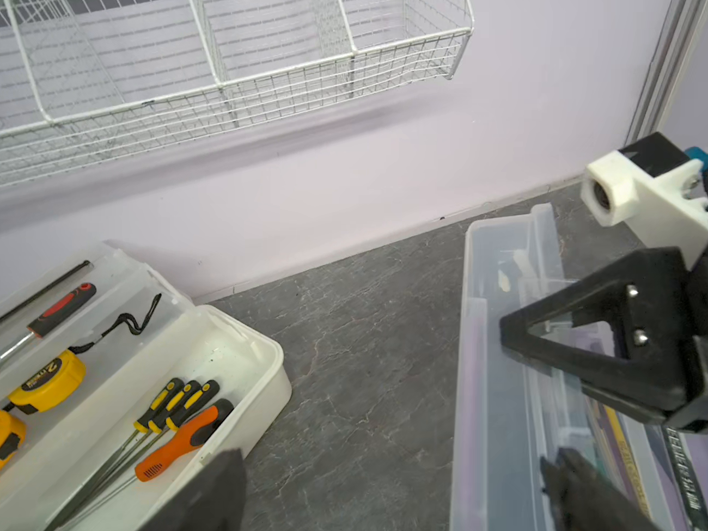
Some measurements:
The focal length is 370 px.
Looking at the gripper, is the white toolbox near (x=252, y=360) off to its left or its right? left
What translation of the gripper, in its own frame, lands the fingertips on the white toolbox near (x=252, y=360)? left: 16.8 cm, down: 21.7 cm, forward: 29.3 cm
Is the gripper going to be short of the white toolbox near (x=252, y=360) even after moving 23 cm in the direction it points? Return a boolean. true
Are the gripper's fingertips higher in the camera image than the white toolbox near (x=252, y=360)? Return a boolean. false
